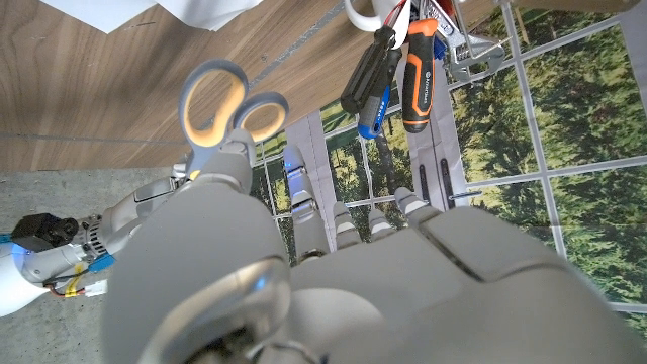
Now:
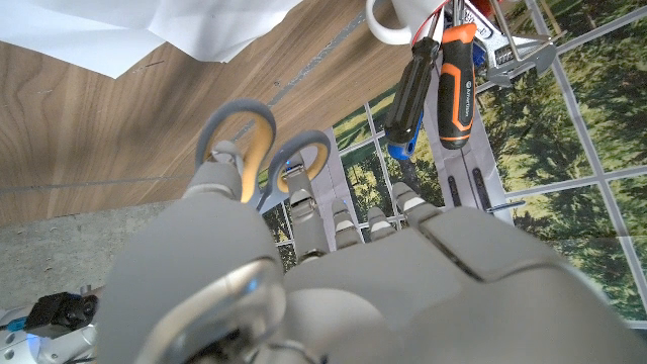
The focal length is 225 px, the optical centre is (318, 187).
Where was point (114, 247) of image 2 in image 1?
[98, 206]
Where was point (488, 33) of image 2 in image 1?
[450, 31]
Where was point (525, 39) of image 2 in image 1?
[479, 40]
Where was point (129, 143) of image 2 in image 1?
[118, 100]
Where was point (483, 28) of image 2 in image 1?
[446, 26]
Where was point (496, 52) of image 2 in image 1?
[457, 48]
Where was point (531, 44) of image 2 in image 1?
[484, 45]
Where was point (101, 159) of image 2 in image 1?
[89, 114]
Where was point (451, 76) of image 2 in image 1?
[413, 65]
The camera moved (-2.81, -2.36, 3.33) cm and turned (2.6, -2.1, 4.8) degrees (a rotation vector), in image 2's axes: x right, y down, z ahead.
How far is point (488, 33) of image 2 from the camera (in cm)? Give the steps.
Match in image 1: (450, 31)
Lens distortion: small, but non-square pixels can throw off triangulation
Depth ≈ 24.4 cm
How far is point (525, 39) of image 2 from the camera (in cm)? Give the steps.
Match in image 1: (479, 40)
Lens distortion: small, but non-square pixels can throw off triangulation
Depth ≈ 23.6 cm
